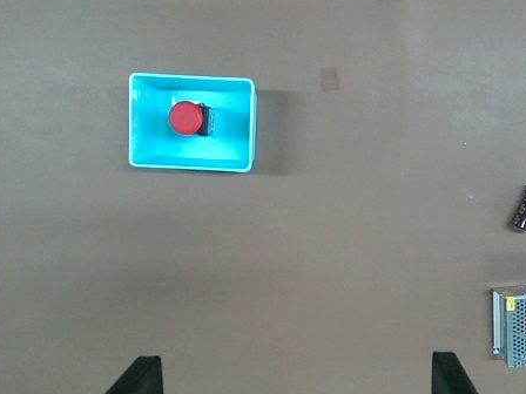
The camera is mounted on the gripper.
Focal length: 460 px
Input: whats the distance gripper tips -> the red button
[inches]
Output: It measures 16.1 inches.
